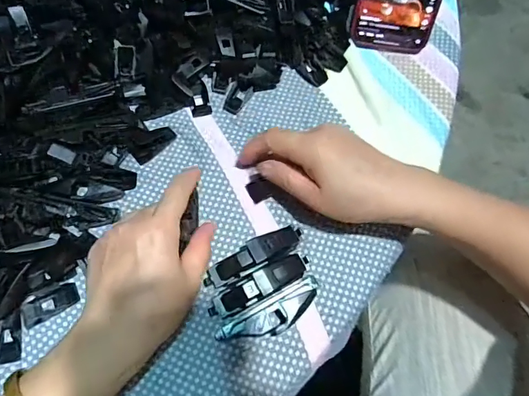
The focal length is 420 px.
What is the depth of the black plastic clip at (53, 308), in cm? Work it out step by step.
Opposite edges: (22, 318), (77, 289)
True span ≈ 4.6 cm
Span in pixels = √((77 - 22)² + (318 - 289)²) = 62 px
Distance = focal length × true span / span in pixels = 420 × 4.6 / 62 = 31.2 cm
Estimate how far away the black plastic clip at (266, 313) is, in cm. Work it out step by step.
Opposite edges: (215, 339), (317, 284)
True span ≈ 8.2 cm
Span in pixels = √((317 - 215)² + (339 - 284)²) = 116 px
Distance = focal length × true span / span in pixels = 420 × 8.2 / 116 = 29.7 cm
